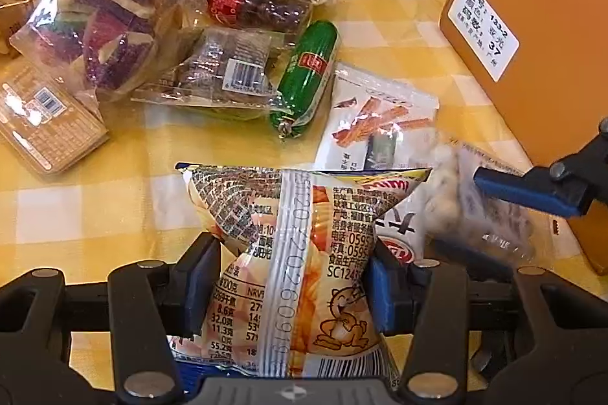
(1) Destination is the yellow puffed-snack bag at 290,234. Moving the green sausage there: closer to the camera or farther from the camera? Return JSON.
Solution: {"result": "closer"}
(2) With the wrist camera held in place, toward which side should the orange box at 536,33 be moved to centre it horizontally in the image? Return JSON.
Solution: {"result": "left"}
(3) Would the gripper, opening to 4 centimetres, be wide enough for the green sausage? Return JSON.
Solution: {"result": true}
